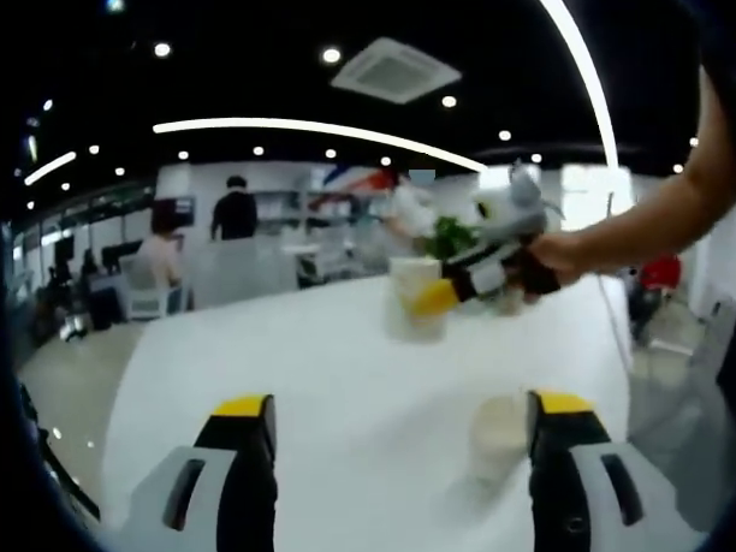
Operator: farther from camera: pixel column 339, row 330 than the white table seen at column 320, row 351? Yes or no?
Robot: yes
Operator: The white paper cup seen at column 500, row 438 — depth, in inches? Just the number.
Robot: 6.7
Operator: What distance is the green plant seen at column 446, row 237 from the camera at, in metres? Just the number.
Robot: 0.747
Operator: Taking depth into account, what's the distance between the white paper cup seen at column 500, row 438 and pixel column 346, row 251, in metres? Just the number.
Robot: 3.012
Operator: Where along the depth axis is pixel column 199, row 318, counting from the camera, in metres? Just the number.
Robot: 0.800
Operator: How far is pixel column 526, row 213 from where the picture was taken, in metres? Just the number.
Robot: 0.226
